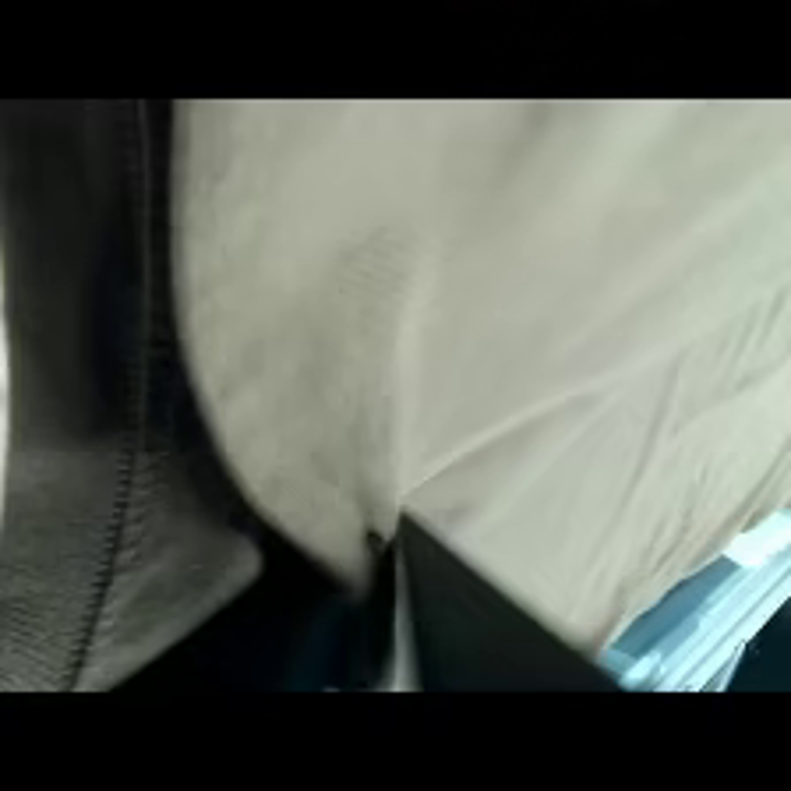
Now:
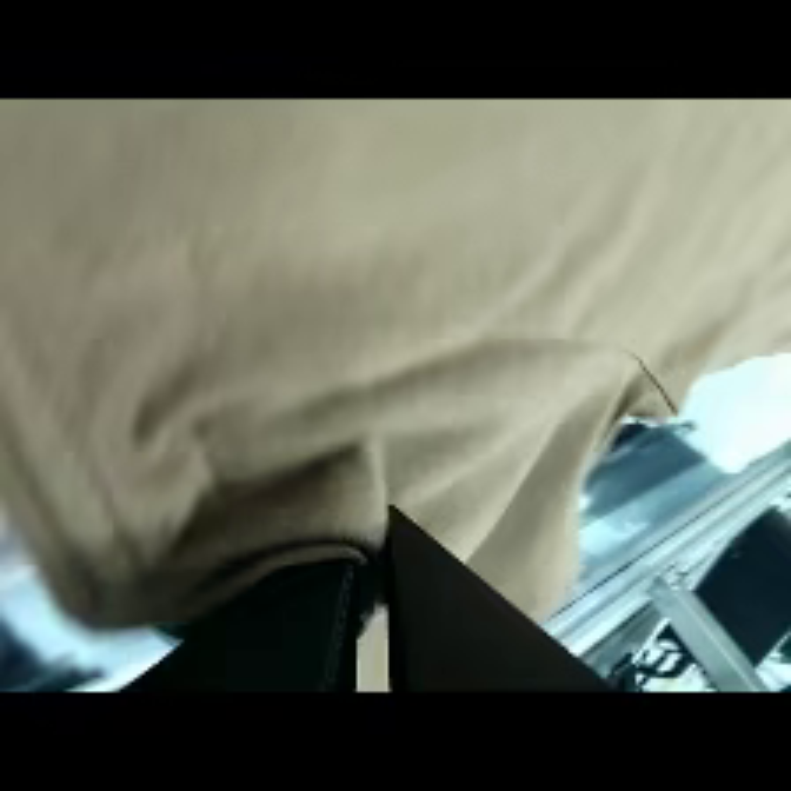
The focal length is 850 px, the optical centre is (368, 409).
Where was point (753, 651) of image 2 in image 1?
out of view
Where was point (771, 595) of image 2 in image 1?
out of view
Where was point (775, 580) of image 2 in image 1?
out of view
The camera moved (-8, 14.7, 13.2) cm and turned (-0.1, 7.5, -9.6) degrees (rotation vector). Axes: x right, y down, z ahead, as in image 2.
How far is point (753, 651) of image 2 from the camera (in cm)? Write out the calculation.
Same point in image 1: out of view, so can't triangulate
Depth ≈ 64.5 cm
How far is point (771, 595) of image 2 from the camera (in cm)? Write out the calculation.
Same point in image 1: out of view, so can't triangulate
Depth ≈ 63.3 cm
